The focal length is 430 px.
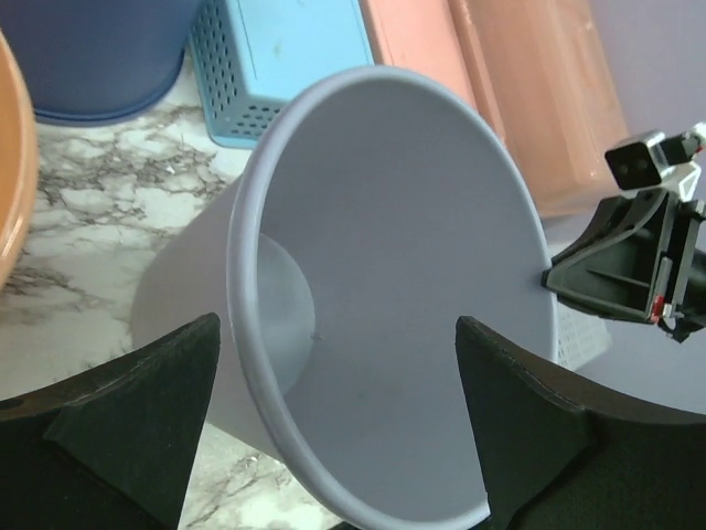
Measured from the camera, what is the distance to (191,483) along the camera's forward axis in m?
0.386

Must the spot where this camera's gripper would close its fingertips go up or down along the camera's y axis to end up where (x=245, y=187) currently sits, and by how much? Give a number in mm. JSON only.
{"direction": "up", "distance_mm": 51}

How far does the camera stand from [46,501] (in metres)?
0.067

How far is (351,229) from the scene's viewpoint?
1.229 ft

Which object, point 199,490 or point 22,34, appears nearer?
point 22,34

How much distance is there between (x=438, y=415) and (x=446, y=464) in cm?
4.3

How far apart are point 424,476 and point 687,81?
2.410 ft

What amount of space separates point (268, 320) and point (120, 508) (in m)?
0.337

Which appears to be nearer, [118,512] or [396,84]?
[118,512]

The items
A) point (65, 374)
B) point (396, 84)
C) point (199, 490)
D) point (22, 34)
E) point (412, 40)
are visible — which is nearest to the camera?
point (396, 84)

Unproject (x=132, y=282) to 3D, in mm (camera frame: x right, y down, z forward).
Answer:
(-204, 11, 392)

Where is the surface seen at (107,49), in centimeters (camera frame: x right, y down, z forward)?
(-19.4, -17.2, 33.3)

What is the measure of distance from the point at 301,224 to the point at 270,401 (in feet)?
0.809

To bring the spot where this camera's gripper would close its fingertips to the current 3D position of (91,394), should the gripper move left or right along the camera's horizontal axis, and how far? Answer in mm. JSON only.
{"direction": "left", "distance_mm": 43}

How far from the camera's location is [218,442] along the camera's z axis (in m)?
0.408

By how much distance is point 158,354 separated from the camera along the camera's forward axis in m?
0.106

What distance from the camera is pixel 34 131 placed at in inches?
6.25

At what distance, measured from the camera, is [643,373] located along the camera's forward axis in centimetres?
74.7

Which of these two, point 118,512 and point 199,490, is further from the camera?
point 199,490

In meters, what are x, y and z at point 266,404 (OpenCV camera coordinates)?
(-0.033, 0.049, 0.159)

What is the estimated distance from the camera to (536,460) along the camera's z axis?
83 mm

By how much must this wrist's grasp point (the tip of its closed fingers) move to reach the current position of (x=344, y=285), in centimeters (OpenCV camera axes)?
(-0.5, -0.5, 25.8)

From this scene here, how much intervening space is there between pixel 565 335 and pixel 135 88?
651 millimetres

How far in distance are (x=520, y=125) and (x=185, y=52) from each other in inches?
17.88

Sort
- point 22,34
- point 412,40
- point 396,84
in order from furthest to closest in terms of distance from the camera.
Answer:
point 412,40 > point 22,34 > point 396,84

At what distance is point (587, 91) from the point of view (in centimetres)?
61.9

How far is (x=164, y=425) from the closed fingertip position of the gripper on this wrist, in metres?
0.062
